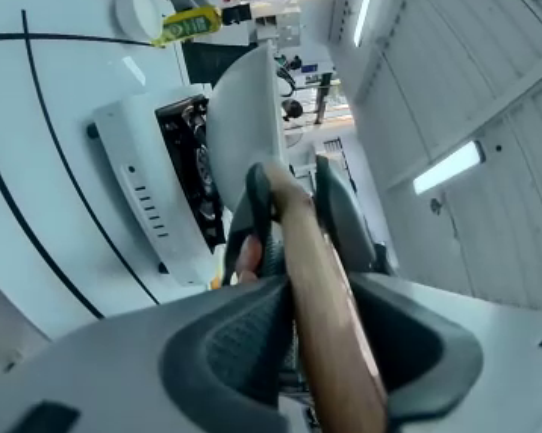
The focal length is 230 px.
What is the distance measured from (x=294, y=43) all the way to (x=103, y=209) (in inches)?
183.19

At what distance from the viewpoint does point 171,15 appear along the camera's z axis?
31.7cm

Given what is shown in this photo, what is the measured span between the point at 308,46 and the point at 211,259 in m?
4.851

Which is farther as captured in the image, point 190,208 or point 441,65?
point 441,65

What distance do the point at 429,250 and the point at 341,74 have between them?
12.231ft

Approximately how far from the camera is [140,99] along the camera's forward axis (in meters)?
0.205

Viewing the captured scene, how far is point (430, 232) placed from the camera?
2786mm

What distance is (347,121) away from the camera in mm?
3987

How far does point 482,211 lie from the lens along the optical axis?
1.735m

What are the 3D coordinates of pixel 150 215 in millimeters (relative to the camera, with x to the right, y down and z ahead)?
(-142, 3, 267)

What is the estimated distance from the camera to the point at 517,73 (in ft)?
2.851

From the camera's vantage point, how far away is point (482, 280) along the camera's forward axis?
1918mm

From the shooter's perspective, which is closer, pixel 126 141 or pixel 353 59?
pixel 126 141

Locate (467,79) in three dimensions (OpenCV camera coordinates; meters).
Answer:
(1.814, -1.215, 1.382)

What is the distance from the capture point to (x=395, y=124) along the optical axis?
294.2 cm

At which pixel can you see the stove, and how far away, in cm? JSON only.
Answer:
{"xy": [156, 190], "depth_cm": 25.1}

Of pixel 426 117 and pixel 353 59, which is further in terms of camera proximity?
pixel 353 59

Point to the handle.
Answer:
(324, 339)

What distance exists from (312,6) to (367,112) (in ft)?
7.386
